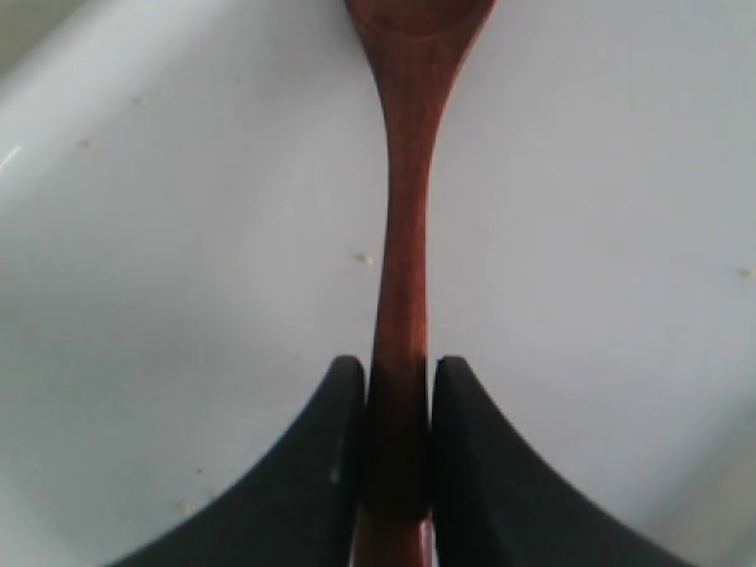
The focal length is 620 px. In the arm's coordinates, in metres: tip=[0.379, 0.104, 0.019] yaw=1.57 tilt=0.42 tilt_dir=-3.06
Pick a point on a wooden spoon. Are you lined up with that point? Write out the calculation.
Wooden spoon: pixel (421, 10)
Spot straight below the gripper: (400, 403)
Gap right in the picture: about 0.003 m
Gap up in the picture: about 0.082 m
Picture right, in the arm's axes = (cos(yaw), sin(yaw)) = (cos(1.57), sin(1.57)) = (0.001, 1.000)
Picture up, in the arm's axes = (-sin(yaw), cos(yaw)) = (-1.000, 0.001)
Move = gap right * picture right + gap up * picture up = 0.003 * (0.001, 1.000) + 0.082 * (-1.000, 0.001) = (-0.082, 0.003) m
Target = tip + move = (0.379, 0.104) + (-0.082, 0.003) = (0.297, 0.107) m
Distance to move = sqrt((-0.082)^2 + 0.003^2) = 0.082 m
Lined up (within 0.02 m)? 0.082 >= 0.02, so no
